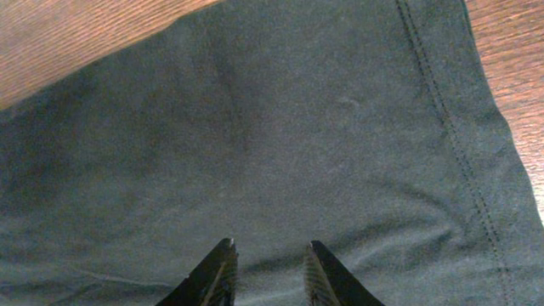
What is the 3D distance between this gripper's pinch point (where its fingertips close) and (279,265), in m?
0.085

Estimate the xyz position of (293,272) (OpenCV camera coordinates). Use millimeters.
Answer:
(15, 74, 169)

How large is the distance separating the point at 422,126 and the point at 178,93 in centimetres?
14.4

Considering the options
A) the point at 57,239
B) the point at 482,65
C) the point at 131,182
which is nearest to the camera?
the point at 482,65

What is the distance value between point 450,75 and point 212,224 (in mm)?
160

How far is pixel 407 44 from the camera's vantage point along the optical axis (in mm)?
138

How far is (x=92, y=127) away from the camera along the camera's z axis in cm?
20.0

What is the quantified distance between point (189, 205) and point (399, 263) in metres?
0.132

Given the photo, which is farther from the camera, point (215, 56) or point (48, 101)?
point (48, 101)

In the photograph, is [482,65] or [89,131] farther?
[89,131]

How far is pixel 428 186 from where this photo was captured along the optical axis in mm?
143

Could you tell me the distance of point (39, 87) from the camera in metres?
0.210

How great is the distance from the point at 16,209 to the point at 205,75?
0.211m

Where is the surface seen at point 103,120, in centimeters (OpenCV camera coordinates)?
(-11.9, -2.3, 19.7)

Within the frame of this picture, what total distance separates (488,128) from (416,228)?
61mm

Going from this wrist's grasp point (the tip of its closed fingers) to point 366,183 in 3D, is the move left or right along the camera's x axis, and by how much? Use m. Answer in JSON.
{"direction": "right", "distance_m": 0.054}

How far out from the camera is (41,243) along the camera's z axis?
230 millimetres

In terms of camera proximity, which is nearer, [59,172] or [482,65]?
[482,65]

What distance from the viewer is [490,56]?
12.9cm

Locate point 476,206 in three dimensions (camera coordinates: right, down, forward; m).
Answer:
(0.104, 0.027, 0.138)

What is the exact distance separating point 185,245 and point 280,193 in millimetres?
79

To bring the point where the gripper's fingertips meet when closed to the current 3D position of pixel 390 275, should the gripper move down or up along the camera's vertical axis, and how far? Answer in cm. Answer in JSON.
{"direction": "down", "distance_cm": 3.5}

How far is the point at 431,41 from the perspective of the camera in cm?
13.5

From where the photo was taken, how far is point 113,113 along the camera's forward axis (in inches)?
7.62

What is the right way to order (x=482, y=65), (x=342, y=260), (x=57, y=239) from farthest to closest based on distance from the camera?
(x=57, y=239) → (x=342, y=260) → (x=482, y=65)

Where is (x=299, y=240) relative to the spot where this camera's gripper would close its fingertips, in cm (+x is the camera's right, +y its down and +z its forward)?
(1.8, 1.9, 7.1)

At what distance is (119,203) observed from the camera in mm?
201
